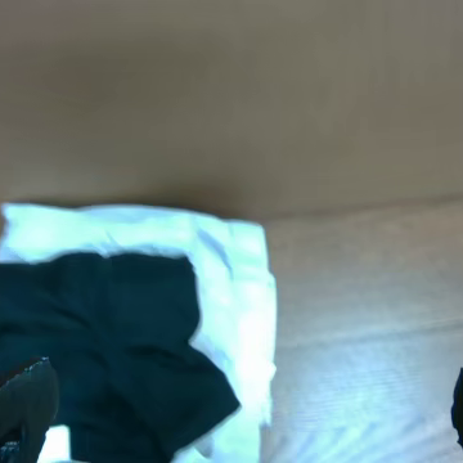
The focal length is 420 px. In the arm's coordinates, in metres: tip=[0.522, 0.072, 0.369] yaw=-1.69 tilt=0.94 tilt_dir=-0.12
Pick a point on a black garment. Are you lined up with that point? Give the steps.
Black garment: at (97, 313)
Going straight down, the gripper lands at: (250, 435)
Gap right in the image ≈ -0.135 m
Gap up in the image ≈ 0.092 m
Image right, in the arm's axes = (cos(yaw), sin(yaw)) = (cos(-1.69), sin(-1.69)) = (-0.119, -0.993)
Image up, in the arm's axes = (-sin(yaw), cos(yaw)) = (0.993, -0.119)
Move = gap right × image right + gap up × image up = -0.135 × (-0.119, -0.993) + 0.092 × (0.993, -0.119) = (0.107, 0.123) m
New position = tip + move = (0.522, 0.072) + (0.107, 0.123) = (0.629, 0.195) m
Length of the move = √(0.107² + 0.123²) = 0.163 m
Lined up (within 0.02 m)? 0.163 ≥ 0.02, so no
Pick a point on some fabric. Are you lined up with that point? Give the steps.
Fabric: at (48, 232)
Going straight down, the gripper lands at: (250, 435)
Gap right in the image ≈ -0.203 m
Gap up in the image ≈ 0.175 m
Image right, in the arm's axes = (cos(yaw), sin(yaw)) = (cos(-1.69), sin(-1.69)) = (-0.119, -0.993)
Image up, in the arm's axes = (-sin(yaw), cos(yaw)) = (0.993, -0.119)
Move = gap right × image right + gap up × image up = -0.203 × (-0.119, -0.993) + 0.175 × (0.993, -0.119) = (0.198, 0.181) m
New position = tip + move = (0.522, 0.072) + (0.198, 0.181) = (0.720, 0.253) m
Length of the move = √(0.198² + 0.181²) = 0.268 m
Lined up (within 0.02 m)? 0.268 ≥ 0.02, so no
